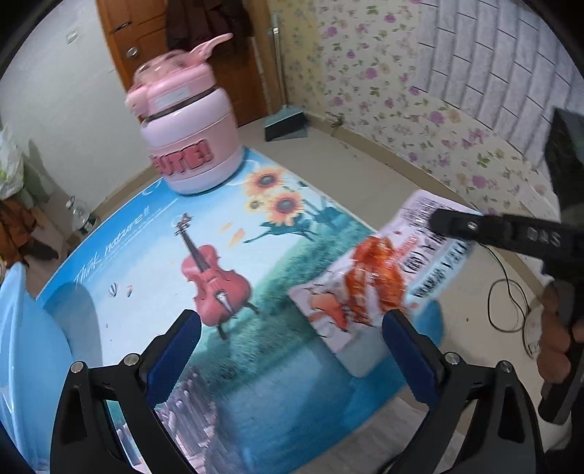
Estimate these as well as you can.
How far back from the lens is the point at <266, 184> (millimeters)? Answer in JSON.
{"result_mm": 228}
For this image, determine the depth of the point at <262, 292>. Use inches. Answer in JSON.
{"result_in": 6.2}
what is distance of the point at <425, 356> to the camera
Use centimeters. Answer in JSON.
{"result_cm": 6.5}
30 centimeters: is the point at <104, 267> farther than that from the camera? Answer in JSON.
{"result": false}
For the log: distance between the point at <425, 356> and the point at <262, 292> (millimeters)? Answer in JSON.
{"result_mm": 115}
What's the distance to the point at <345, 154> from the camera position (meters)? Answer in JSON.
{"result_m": 1.148}
